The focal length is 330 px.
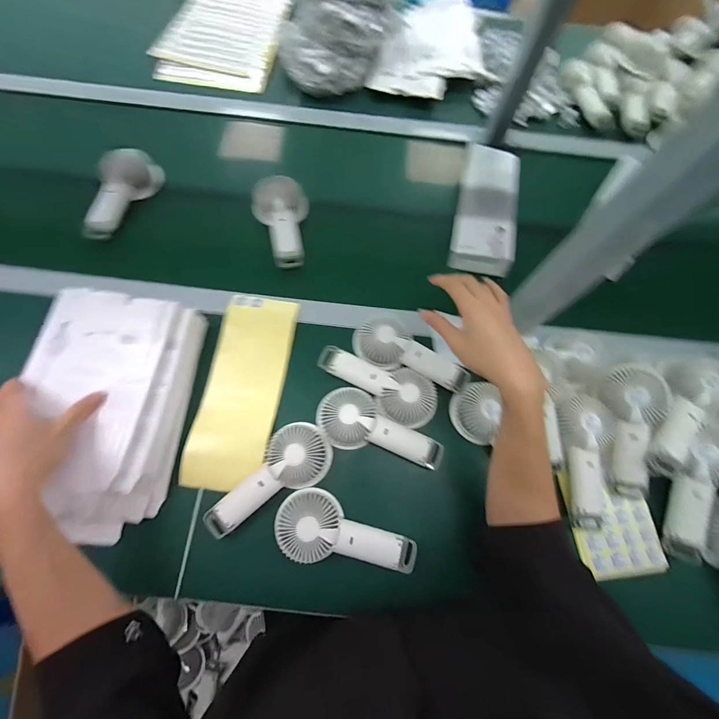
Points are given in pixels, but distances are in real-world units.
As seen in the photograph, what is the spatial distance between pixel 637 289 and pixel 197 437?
65.6 centimetres

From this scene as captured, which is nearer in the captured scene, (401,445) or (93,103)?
(401,445)

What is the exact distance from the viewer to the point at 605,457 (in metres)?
0.464

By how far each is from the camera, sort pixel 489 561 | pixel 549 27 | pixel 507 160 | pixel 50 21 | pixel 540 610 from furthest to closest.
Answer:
pixel 50 21
pixel 507 160
pixel 549 27
pixel 489 561
pixel 540 610

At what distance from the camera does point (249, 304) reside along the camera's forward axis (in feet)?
1.814

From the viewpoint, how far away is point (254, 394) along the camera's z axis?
53.0 centimetres

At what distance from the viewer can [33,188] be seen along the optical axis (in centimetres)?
62.3

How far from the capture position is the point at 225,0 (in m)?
0.760

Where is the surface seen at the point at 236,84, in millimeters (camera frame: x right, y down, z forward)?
(-260, -579, 700)

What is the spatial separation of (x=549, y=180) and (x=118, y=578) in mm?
938

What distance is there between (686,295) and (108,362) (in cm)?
74.6

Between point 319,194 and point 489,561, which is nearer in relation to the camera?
point 489,561

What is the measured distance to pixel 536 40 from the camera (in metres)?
0.514

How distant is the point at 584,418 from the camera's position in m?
0.462

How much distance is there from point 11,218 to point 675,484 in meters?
1.097

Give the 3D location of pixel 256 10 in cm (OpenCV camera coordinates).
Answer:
(-24.1, -81.6, 77.6)

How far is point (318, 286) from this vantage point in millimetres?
681

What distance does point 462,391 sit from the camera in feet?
1.605

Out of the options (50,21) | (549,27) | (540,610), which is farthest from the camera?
(50,21)

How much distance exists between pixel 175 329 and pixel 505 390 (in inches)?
17.09

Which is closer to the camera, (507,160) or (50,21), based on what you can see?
(507,160)

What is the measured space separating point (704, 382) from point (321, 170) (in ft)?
2.955

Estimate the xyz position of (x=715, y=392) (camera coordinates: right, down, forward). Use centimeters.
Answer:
(47.2, 4.4, 43.9)
